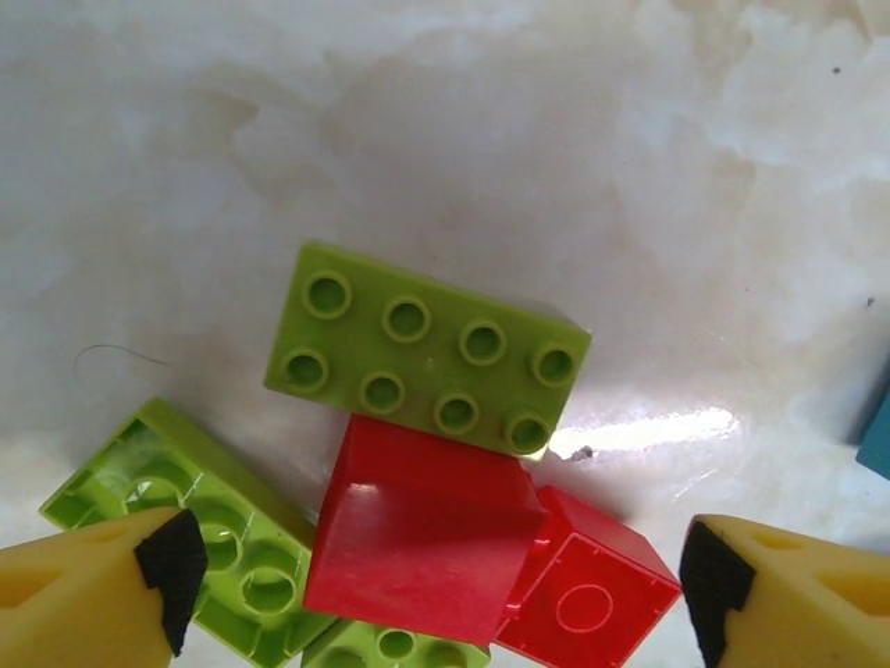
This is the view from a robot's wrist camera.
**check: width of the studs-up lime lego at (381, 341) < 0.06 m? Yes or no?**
yes

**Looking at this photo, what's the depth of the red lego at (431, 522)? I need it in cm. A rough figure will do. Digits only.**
10

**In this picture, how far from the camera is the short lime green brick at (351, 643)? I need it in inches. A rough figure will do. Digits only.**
5

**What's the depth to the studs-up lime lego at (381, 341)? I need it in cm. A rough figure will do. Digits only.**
11

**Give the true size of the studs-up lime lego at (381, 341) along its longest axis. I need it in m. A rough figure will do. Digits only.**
0.06

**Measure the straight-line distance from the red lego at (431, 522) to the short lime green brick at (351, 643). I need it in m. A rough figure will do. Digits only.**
0.05

